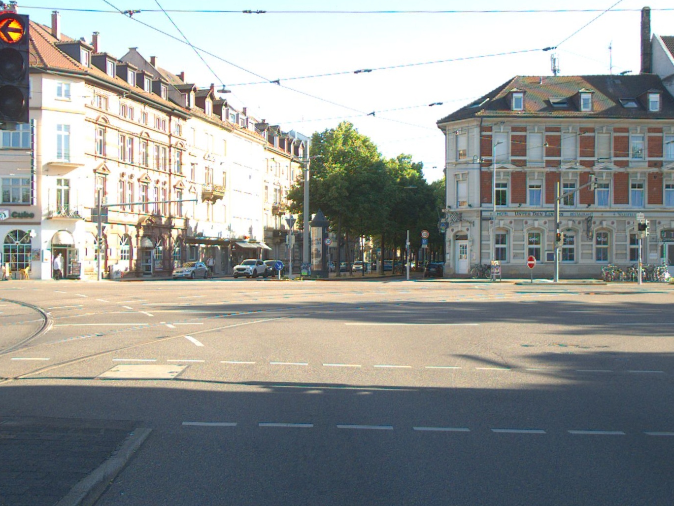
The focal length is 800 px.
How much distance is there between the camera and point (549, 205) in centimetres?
5838

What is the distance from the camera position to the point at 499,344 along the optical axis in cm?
1345

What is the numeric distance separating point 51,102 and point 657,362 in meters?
52.9

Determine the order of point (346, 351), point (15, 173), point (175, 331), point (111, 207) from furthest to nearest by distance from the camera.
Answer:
point (111, 207) → point (15, 173) → point (175, 331) → point (346, 351)

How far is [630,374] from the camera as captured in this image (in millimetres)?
10544

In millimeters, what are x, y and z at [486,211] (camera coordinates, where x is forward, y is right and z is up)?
(58034, 10826, 2861)

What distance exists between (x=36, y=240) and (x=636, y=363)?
51988 mm

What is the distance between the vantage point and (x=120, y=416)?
703 cm

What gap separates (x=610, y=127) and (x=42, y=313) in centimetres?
4936

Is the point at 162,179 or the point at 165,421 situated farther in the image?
the point at 162,179

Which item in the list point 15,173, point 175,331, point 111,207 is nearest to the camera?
point 175,331

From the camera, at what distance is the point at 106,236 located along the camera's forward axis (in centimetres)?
6182

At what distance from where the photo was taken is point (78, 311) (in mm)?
19332

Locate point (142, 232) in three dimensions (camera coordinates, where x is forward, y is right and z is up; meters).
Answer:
(67.14, -16.57, 1.68)

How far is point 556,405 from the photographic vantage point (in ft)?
27.4

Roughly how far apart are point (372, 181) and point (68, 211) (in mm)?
25917

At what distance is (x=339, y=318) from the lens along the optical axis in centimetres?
1781

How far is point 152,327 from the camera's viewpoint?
15.3m

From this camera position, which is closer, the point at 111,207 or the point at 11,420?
the point at 11,420

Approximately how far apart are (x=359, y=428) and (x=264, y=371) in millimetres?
3115

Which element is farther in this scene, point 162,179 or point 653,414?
point 162,179

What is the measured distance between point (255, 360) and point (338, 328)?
16.5ft

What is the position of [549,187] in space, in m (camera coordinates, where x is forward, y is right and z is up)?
(58.46, 15.47, 4.58)
